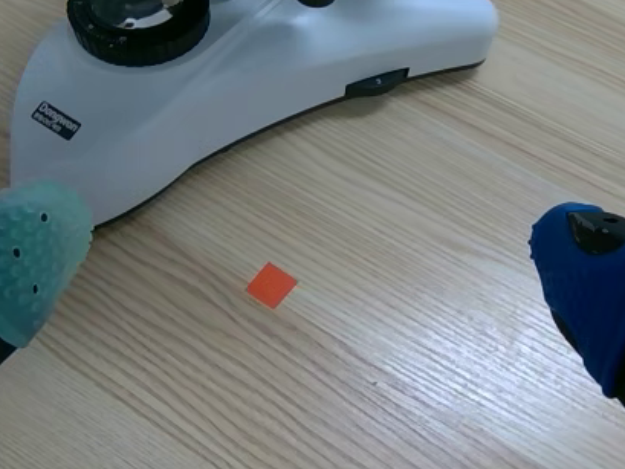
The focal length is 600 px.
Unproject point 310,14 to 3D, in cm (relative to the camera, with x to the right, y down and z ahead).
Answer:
(-0.1, -11.7, 31.5)

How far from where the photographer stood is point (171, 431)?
0.271 meters

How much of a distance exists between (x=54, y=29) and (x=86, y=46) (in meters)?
0.032

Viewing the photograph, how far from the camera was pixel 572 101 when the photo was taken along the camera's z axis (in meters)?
0.373

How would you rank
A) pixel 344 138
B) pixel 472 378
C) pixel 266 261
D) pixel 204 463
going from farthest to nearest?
1. pixel 344 138
2. pixel 266 261
3. pixel 472 378
4. pixel 204 463

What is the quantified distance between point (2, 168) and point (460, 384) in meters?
0.266

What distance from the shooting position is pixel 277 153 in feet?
1.131

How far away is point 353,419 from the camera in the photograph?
0.275 m

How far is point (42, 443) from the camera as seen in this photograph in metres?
0.267

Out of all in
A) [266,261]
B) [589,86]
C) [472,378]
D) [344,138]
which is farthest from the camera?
[589,86]

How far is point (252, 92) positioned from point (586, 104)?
0.718 ft

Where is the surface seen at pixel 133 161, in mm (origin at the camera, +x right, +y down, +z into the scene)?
(-83, -35, 284)

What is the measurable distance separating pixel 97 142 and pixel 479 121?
0.220m

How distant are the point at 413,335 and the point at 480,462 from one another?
0.065 m

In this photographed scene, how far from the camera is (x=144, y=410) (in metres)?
0.275

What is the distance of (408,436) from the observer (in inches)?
10.71

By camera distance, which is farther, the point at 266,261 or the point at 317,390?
the point at 266,261

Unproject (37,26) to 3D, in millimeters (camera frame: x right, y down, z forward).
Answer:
(-174, -132, 384)

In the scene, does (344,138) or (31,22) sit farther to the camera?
(31,22)

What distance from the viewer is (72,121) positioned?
0.912ft

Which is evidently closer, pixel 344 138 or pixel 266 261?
pixel 266 261

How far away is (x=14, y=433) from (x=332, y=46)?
238 mm

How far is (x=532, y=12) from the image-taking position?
1.360ft
